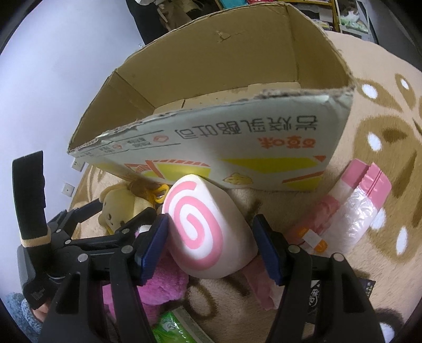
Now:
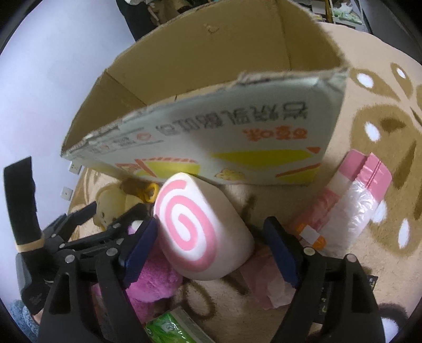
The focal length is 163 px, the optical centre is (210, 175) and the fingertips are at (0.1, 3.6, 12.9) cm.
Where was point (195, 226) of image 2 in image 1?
[203, 226]
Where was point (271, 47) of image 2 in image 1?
[279, 57]
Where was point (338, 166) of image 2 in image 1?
[341, 174]
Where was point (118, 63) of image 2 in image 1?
[128, 64]
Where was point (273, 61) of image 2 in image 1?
[281, 71]
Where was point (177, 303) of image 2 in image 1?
[179, 303]
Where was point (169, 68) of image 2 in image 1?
[179, 72]
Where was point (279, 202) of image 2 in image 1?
[283, 207]
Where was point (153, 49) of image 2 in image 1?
[164, 52]
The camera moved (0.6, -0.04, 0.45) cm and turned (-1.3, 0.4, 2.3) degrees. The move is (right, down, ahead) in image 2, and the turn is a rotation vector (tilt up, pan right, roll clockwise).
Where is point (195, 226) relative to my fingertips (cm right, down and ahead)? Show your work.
Same point in image 1: (203, 226)
Lens distortion: small
With the camera's turn undone = (203, 226) rotated by (1.3, -0.4, -2.3) degrees = (204, 222)
Shift in x = 204 − 195 = 9 px, too small to triangulate
Estimated depth ≈ 9.6 cm
Right of the camera ≈ -0.9 cm
Down from the camera ≈ 3.2 cm
Offset = (right, down, depth) − fingertips = (-0.9, 3.2, 9.6) − (0.1, 3.6, 12.9) = (-1.0, -0.4, -3.3) cm
Between the fingers? maybe
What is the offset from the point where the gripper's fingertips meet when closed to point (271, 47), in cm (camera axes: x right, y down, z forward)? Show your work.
Same point in image 1: (279, 57)
Lens distortion: too large to triangulate
Estimated depth ≈ 12.7 cm
Right of the camera ≈ 6.5 cm
Down from the camera ≈ -13.8 cm
Offset = (right, down, depth) − fingertips = (6.5, -13.8, 12.7) − (0.1, 3.6, 12.9) = (6.4, -17.4, -0.2) cm
Between the fingers? no
